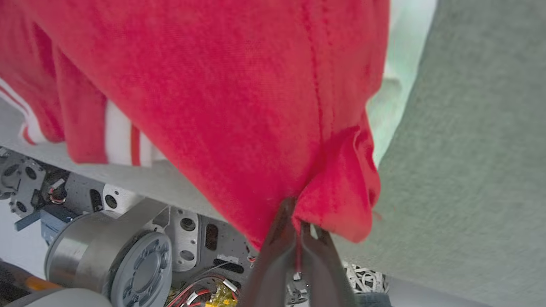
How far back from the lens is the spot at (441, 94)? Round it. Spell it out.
nine centimetres

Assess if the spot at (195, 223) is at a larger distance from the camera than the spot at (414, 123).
yes

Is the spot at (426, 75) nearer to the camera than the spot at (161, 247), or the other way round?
the spot at (426, 75)

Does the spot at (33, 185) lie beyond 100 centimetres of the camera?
no

